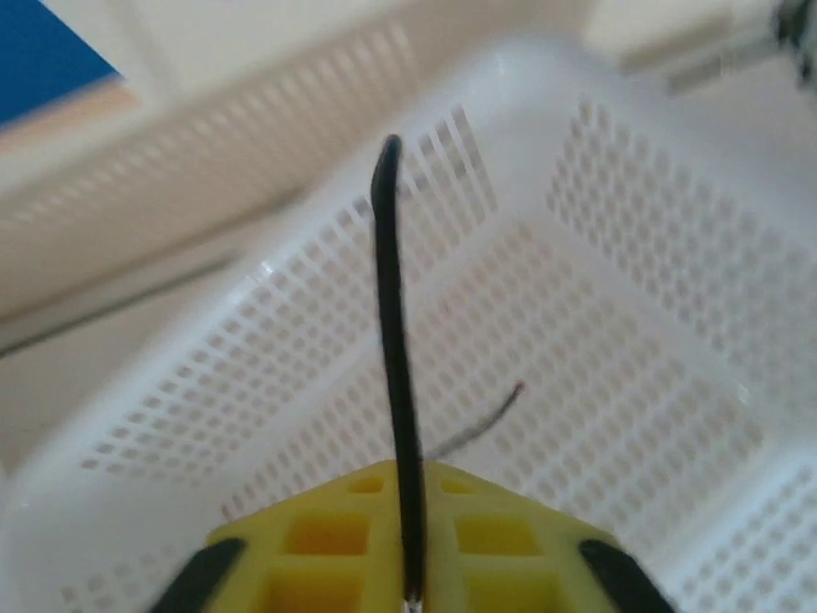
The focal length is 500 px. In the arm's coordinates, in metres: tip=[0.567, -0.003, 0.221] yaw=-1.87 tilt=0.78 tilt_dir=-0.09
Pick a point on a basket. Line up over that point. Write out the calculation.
Basket: pixel (608, 252)
Where the gripper would land: (483, 466)
Gap right in the image: about 0.074 m
Gap up in the image: about 0.114 m
Image right, in the arm's axes = (cos(yaw), sin(yaw)) = (cos(-1.87), sin(-1.87)) = (-0.295, -0.956)
Image up, in the arm's axes = (-sin(yaw), cos(yaw)) = (0.956, -0.295)
Move = gap right * image right + gap up * image up = 0.074 * (-0.295, -0.956) + 0.114 * (0.956, -0.295) = (0.087, -0.104) m
Target = tip + move = (0.567, -0.003) + (0.087, -0.104) = (0.654, -0.107) m
Distance to move = sqrt(0.087^2 + (-0.104)^2) = 0.136 m
Already lined up (within 0.02 m)? 0.136 >= 0.02, so no
